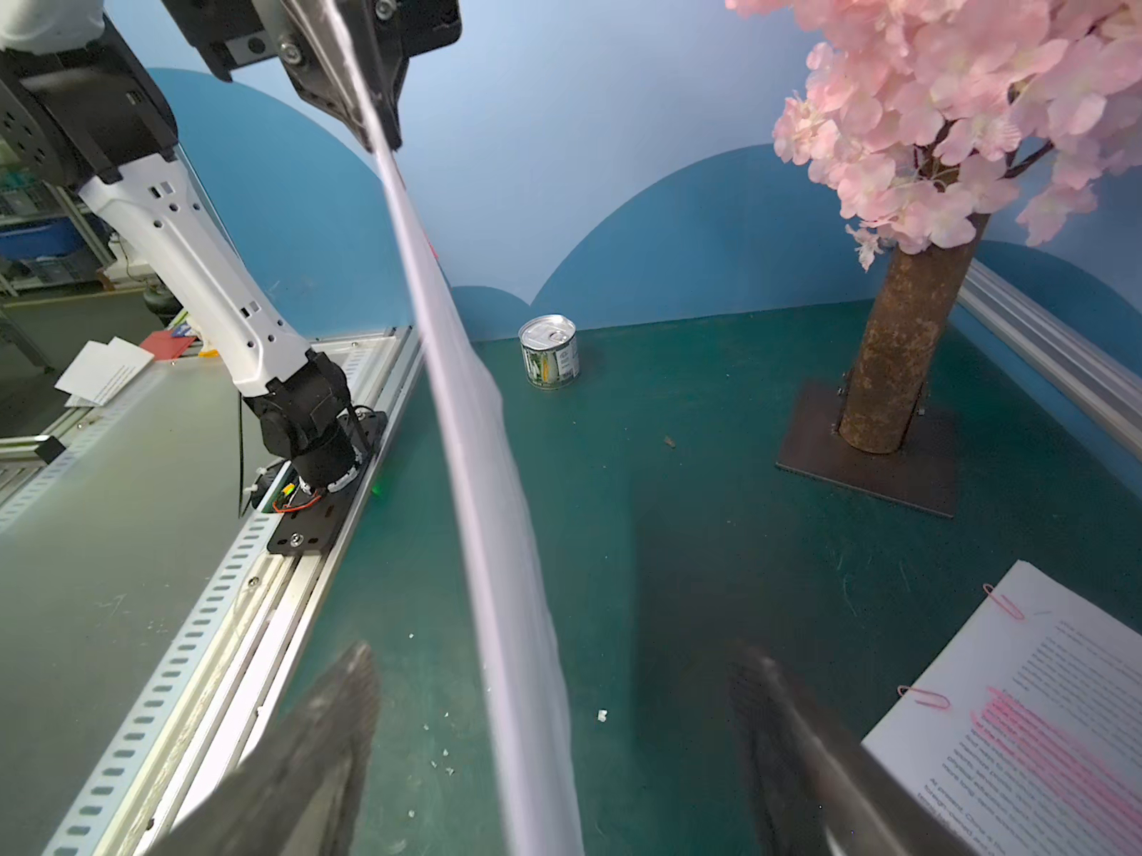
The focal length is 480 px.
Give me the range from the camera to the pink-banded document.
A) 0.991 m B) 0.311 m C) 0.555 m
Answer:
B
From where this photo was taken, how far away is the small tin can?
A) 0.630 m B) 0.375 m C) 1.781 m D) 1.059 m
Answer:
A
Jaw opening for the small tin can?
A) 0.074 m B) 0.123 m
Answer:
A
